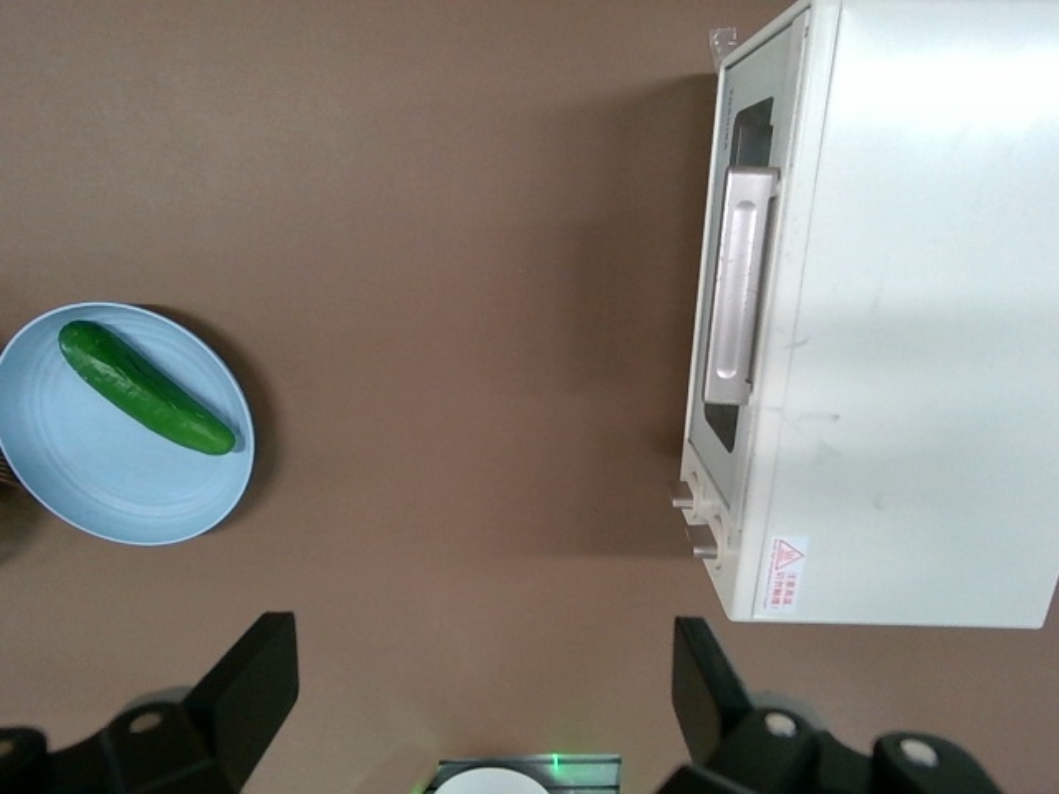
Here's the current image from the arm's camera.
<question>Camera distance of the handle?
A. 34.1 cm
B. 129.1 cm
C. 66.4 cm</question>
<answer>A.</answer>
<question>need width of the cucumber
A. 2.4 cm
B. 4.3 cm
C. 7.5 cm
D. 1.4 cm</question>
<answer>B.</answer>
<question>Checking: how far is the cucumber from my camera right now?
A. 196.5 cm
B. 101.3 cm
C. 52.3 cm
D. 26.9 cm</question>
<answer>C.</answer>
